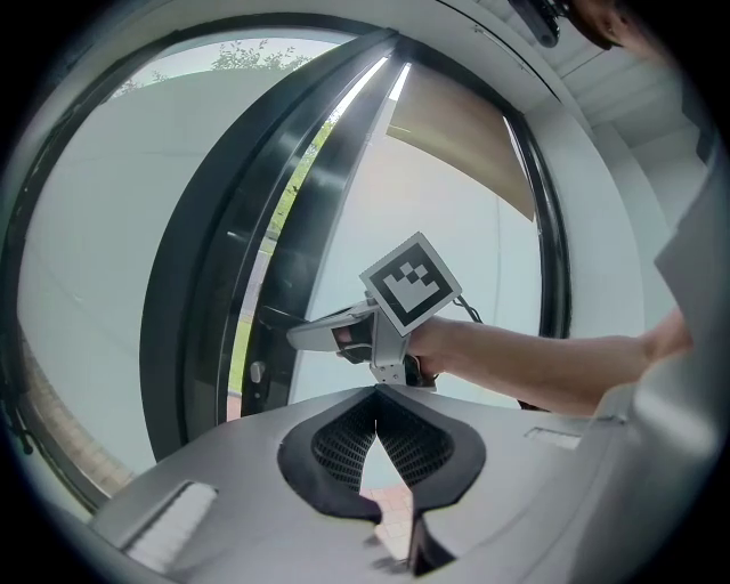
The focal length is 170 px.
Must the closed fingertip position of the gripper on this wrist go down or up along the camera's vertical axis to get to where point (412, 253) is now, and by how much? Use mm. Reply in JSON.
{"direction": "up", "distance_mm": 85}

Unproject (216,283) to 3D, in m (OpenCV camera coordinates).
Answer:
(-0.160, -0.010, 0.148)

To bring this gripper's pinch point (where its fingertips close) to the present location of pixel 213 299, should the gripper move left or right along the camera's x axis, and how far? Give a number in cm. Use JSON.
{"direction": "left", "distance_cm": 17.0}

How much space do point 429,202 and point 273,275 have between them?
317 mm

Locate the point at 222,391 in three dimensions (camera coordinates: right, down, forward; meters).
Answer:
(-0.172, 0.119, 0.153)

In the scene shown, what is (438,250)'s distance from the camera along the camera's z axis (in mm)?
309

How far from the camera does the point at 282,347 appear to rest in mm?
223

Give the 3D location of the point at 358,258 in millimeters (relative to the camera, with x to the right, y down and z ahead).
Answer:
(-13, -54, 269)

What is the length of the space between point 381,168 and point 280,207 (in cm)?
20.7

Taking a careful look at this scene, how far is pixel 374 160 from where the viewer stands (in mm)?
292

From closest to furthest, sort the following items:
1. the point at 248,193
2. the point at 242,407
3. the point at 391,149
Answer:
the point at 248,193 < the point at 242,407 < the point at 391,149

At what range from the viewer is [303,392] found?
0.23 metres

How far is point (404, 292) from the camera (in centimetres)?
13.2

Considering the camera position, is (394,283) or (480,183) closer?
(394,283)

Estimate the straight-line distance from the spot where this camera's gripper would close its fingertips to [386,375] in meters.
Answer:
0.05

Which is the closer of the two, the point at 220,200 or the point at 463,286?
the point at 220,200

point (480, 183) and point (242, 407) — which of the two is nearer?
point (242, 407)

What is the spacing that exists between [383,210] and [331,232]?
0.10 metres

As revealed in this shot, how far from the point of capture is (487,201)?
1.204ft

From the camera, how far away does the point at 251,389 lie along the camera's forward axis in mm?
205

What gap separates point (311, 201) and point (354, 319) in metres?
0.21

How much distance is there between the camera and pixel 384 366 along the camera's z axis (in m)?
0.15

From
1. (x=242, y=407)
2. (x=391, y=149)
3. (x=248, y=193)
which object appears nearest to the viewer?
(x=248, y=193)

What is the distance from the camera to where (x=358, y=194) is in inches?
10.94

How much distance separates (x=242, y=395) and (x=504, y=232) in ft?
2.16

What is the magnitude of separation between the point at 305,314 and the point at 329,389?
0.12 m

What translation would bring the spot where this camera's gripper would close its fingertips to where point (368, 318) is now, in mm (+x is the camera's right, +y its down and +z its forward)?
(-6, -30, 42)
